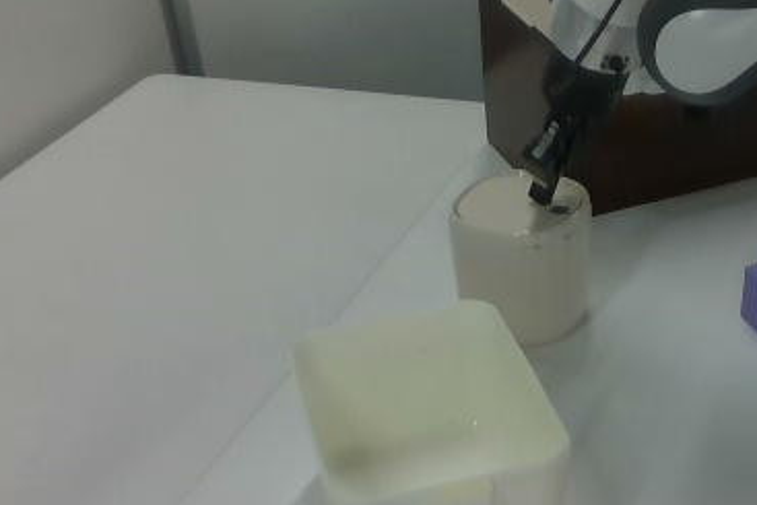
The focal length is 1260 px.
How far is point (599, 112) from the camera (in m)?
1.127
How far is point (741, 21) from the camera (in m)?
0.924
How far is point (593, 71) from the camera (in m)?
1.109
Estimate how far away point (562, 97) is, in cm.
112.1
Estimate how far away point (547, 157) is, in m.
1.141
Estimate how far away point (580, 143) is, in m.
1.192
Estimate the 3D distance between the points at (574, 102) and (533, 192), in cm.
13.4
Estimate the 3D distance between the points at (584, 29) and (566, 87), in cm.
6.5
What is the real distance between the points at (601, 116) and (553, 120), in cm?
4.3
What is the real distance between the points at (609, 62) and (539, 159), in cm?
11.3
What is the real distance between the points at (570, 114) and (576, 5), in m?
0.105
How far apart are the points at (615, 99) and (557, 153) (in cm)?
8.5
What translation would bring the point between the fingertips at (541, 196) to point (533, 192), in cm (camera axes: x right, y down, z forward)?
-0.9, -0.1, -1.6
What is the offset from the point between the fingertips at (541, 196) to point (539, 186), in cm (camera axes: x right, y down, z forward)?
-0.3, -0.6, -2.5
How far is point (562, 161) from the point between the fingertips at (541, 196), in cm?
6.6
